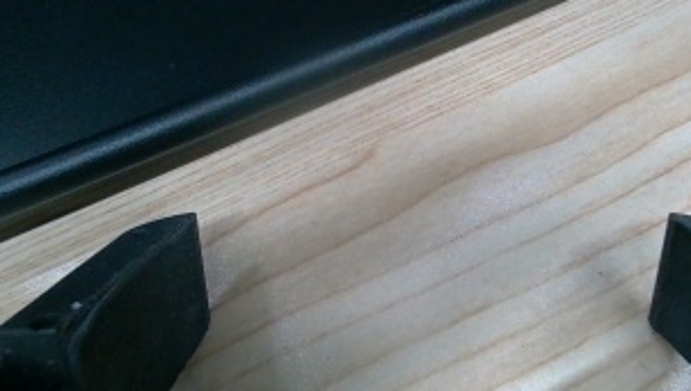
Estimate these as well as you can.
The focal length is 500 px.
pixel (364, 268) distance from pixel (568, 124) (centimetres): 7.6
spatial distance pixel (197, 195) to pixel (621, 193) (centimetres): 11.9
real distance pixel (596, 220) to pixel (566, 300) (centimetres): 2.5
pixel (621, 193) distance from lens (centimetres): 13.5
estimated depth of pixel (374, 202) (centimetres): 13.8
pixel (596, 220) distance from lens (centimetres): 13.3
